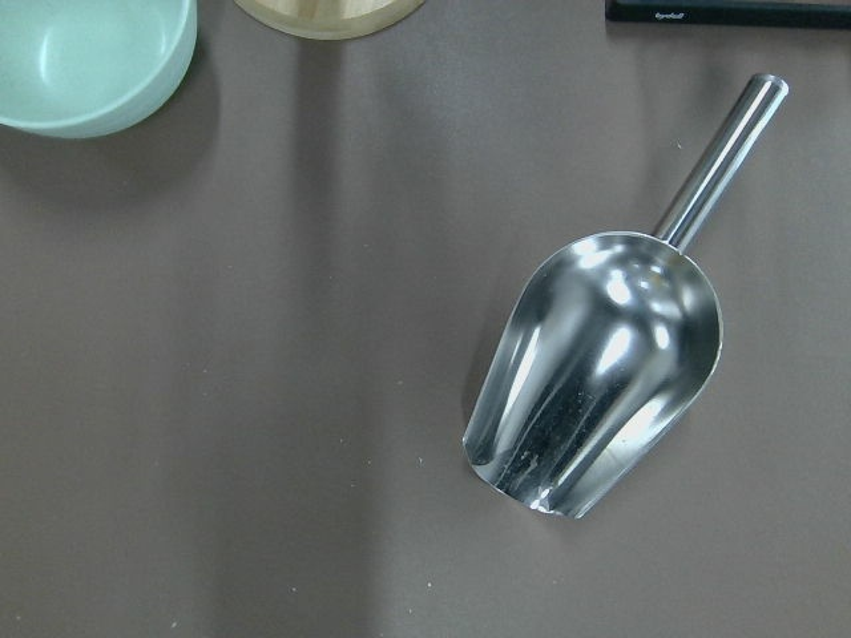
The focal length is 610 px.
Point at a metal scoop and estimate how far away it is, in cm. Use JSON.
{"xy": [609, 346], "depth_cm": 30.7}
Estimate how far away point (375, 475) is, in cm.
32.5
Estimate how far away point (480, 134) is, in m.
0.34
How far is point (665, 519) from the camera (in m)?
0.32
